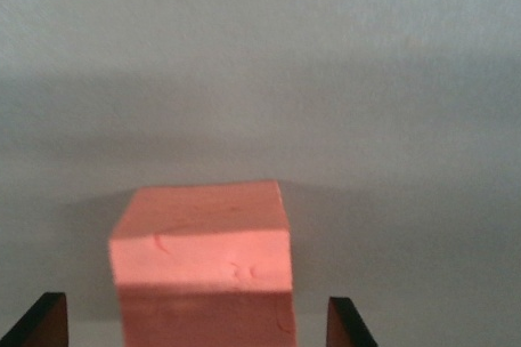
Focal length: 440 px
Query: Tell me how far into the scene the orange block @ [201, 252] sits, measured from the camera.
A) 14.3 cm
B) 21.1 cm
Result: A
Query: Tell me the horizontal and vertical moves to align the end effector with the orange block @ [201, 252].
A) 0.2 cm to the right; 3.2 cm up
B) 0.2 cm to the right; 3.2 cm down
Result: A
